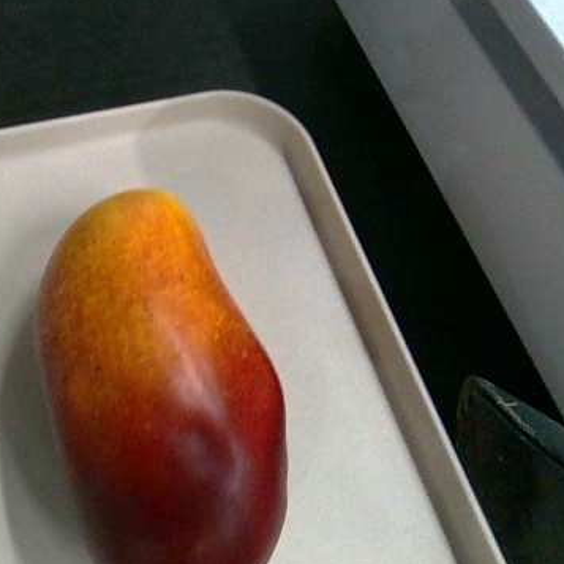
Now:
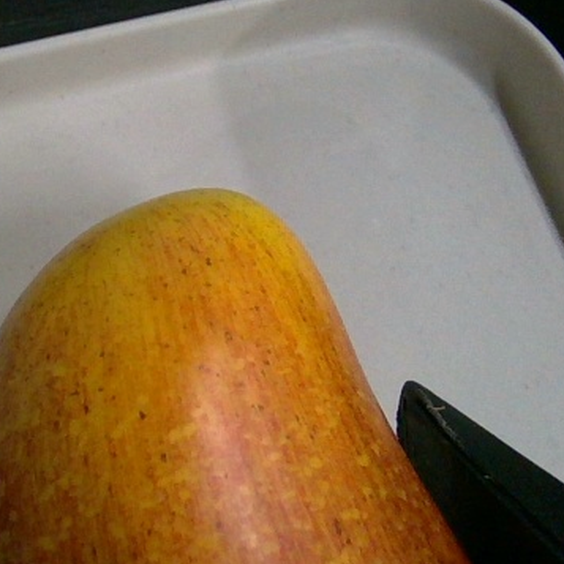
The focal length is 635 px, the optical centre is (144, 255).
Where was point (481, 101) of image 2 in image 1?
[274, 157]
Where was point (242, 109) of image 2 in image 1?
[149, 160]
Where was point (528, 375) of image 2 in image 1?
[289, 289]
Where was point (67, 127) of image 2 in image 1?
[55, 167]
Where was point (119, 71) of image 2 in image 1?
[84, 140]
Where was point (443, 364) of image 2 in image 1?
[245, 283]
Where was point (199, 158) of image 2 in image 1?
[124, 183]
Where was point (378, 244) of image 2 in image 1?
[216, 225]
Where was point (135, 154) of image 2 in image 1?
[90, 180]
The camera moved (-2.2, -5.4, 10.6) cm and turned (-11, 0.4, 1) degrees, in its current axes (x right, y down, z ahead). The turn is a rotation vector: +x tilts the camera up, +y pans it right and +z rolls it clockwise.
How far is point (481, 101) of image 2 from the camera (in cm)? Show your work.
Match in image 1: (274, 157)
Lens distortion: small
With the camera's turn undone = (274, 157) rotated by (11, -0.4, -1) degrees = (273, 25)
Disparity in x = 273 - 481 = -208 px
Pixels from centre = 273 - 144 = 129 px
Depth = (focal length * move right - pixels from centre * move ahead) / disparity = (635 * (-2.2) - 129 * 10.6) / (-208) = (-1397 - 1367.4) / (-208) = -2764.4 / (-208) = 13.3 cm
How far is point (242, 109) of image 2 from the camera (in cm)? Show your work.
Match in image 1: (149, 160)
Lens distortion: small
With the camera's turn undone = (149, 160) rotated by (11, -0.4, -1) degrees = (142, 30)
Disparity in x = 142 - 242 = -100 px
Pixels from centre = 142 - 144 = -2 px
Depth = (focal length * move right - pixels from centre * move ahead) / disparity = (635 * (-2.2) - (-2) * 10.6) / (-100) = (-1397 - (-21.2)) / (-100) = -1375.8 / (-100) = 13.8 cm
